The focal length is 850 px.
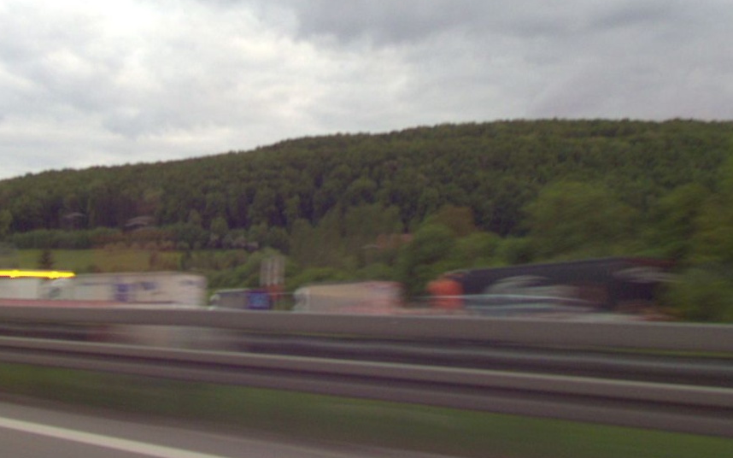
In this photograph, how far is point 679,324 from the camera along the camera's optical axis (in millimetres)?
6344

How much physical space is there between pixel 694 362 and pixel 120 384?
22.4ft

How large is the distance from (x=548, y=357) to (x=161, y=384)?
4.73m

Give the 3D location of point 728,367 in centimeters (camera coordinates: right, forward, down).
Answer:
(351, 908, 135)

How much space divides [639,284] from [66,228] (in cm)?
3237

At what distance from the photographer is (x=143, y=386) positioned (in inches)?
420

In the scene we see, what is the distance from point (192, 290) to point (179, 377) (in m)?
57.5

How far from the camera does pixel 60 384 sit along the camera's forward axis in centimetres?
1075

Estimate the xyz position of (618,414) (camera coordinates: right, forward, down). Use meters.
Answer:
(1.72, 6.28, 1.27)

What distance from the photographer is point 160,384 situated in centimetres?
1047

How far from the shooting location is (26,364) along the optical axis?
1000 cm

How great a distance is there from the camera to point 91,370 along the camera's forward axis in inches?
367

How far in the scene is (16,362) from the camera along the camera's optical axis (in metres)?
10.1

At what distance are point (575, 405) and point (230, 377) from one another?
332 centimetres

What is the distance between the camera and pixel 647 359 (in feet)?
31.3

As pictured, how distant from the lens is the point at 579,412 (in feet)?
21.1

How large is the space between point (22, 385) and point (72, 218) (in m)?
42.7

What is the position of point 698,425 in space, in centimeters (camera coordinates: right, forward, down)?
(215, 601, 127)

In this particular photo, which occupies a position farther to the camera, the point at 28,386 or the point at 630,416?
the point at 28,386

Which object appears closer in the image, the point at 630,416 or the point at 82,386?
the point at 630,416
